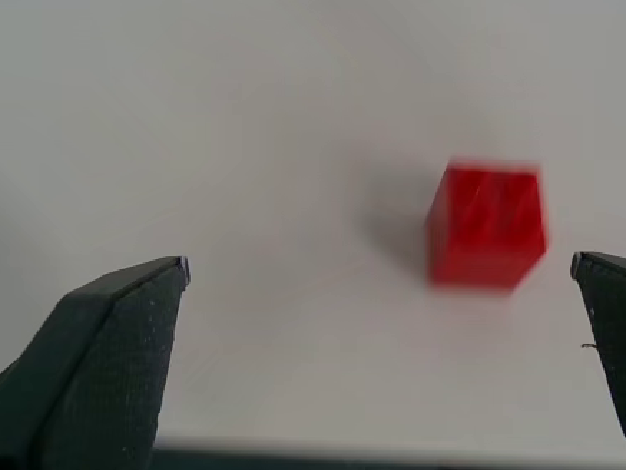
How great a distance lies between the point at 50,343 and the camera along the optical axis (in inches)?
2.77

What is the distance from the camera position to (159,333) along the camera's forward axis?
93mm

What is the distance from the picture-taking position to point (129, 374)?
79 mm

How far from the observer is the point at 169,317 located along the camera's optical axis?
0.324 ft

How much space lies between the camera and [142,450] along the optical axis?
83 mm

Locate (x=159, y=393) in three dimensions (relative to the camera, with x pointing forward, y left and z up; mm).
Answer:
(92, 24, -25)

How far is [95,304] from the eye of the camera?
0.251 ft

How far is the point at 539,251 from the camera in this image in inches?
5.98

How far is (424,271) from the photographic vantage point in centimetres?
18.3

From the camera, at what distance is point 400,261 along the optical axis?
185 millimetres
